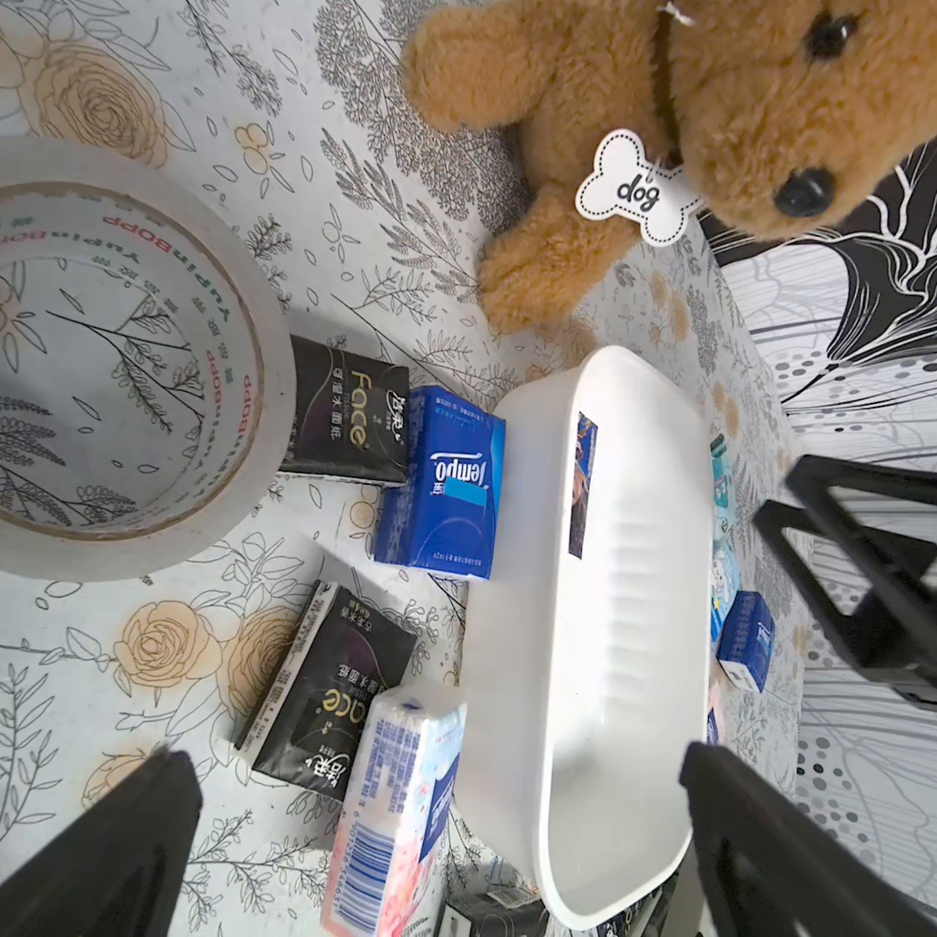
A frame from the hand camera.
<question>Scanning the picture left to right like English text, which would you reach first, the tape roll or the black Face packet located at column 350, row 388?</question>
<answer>the tape roll</answer>
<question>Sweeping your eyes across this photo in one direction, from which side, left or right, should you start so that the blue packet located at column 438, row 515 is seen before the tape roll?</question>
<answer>right</answer>
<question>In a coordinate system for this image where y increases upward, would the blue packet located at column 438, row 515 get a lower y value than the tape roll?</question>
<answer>yes</answer>
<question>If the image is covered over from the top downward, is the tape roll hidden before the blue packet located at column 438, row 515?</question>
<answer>yes</answer>
